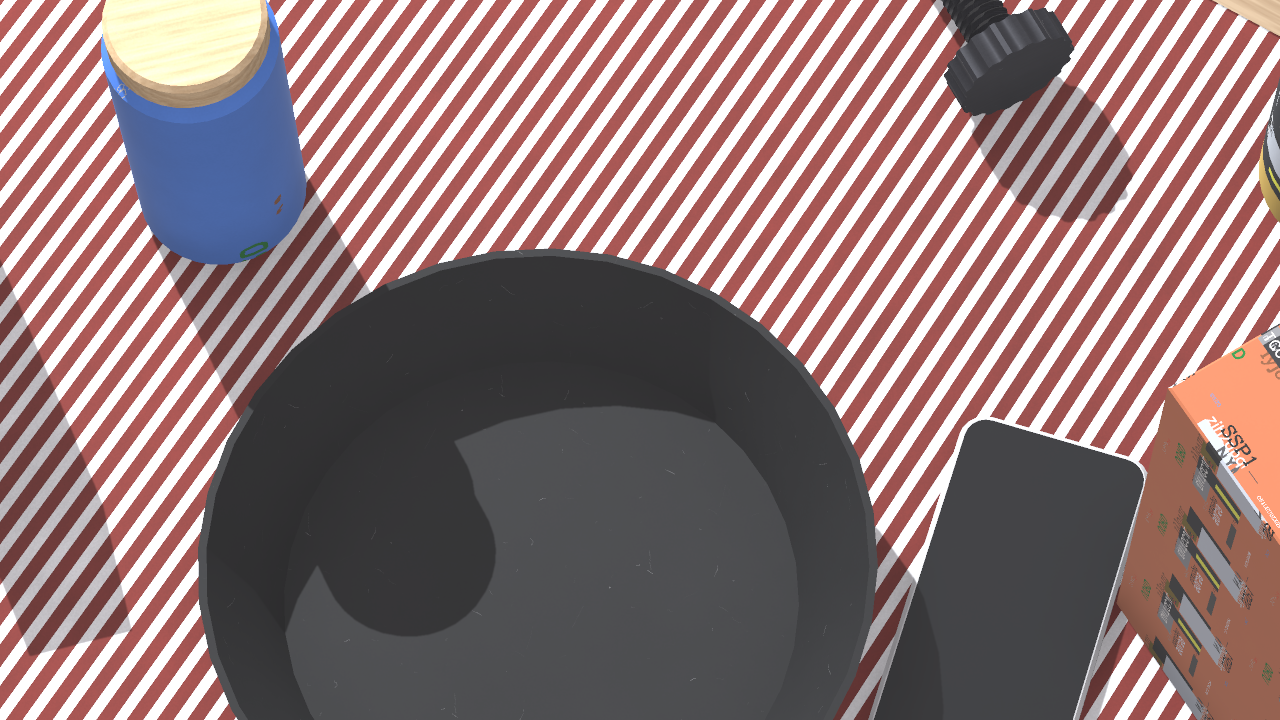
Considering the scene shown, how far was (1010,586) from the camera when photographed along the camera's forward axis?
5.351ft

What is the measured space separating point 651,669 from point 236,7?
279 mm

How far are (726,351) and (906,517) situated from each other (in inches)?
3.52

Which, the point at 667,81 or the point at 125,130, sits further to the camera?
the point at 667,81

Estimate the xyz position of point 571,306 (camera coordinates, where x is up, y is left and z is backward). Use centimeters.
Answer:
(2.0, 2.5, -165.7)

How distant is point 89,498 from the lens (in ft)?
5.440

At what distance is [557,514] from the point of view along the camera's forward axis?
1.649 meters

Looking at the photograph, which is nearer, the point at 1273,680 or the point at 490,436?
the point at 1273,680

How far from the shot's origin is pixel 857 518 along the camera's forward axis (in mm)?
1608

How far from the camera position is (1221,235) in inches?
66.70

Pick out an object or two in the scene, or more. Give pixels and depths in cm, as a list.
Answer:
- jar (206, 123): 158.2 cm

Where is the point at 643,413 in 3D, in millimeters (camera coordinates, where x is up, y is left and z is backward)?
(-20, -1, -1664)

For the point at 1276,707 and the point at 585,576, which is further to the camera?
the point at 585,576

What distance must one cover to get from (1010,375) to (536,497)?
7.13 inches

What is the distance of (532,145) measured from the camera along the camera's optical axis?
1.713 m

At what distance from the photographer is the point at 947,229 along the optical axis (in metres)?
1.697

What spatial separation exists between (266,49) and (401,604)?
0.685 ft

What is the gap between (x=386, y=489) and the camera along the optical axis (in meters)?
1.654
